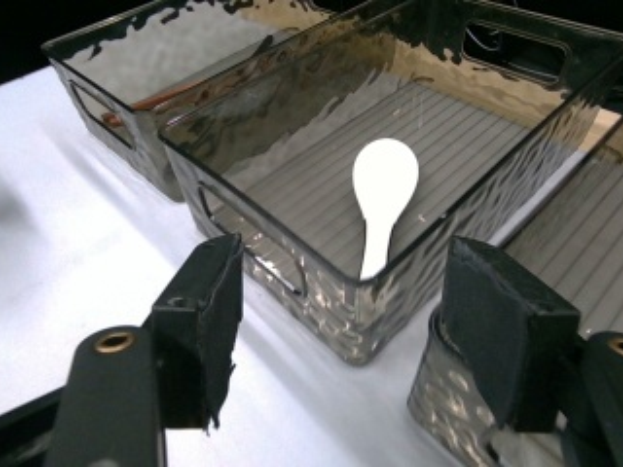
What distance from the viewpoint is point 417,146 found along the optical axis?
326 mm

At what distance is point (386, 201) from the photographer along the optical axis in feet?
0.89

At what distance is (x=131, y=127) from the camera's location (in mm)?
269

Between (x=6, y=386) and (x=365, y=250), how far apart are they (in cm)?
21.1

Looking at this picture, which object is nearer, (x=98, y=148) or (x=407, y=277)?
(x=407, y=277)

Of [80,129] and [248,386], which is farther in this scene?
[80,129]

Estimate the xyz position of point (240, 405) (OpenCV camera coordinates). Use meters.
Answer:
(-0.035, 0.084, 0.205)

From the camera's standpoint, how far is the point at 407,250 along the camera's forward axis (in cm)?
16.6

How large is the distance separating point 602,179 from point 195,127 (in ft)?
0.88

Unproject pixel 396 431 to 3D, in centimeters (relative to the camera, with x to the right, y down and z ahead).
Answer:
(3.8, 9.0, 19.3)

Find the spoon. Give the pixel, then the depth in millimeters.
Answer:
[386, 189], 274 millimeters

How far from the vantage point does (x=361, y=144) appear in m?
0.33

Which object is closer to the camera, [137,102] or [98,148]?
[98,148]

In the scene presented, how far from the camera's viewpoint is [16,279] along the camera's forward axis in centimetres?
26.8

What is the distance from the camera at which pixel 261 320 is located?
0.23 meters

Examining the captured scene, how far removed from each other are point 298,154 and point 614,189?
217 mm

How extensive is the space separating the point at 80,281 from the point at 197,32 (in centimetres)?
27.2

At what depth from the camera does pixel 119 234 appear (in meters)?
0.29
